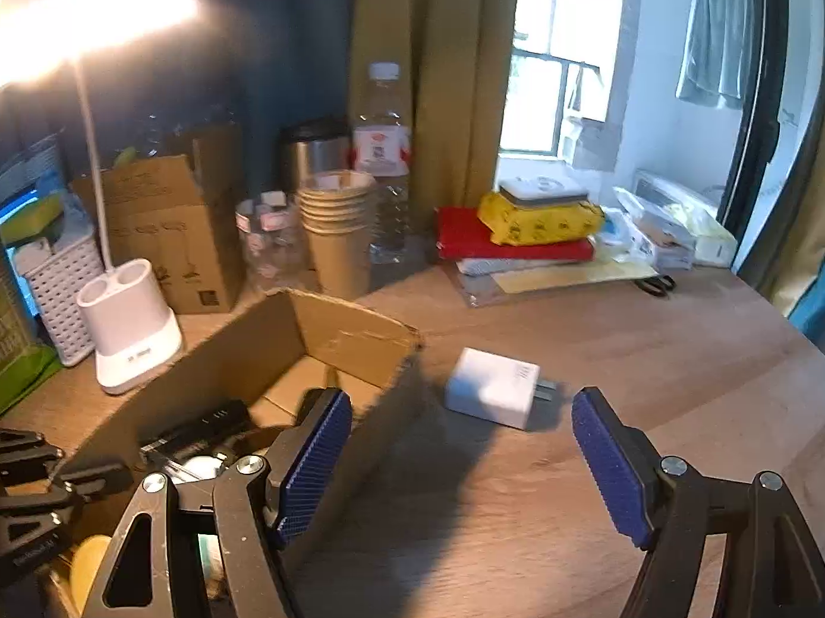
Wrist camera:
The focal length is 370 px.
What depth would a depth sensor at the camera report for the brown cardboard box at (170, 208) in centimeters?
~25 cm
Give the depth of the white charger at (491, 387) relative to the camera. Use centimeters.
~24 cm
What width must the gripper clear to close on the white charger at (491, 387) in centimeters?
~6 cm
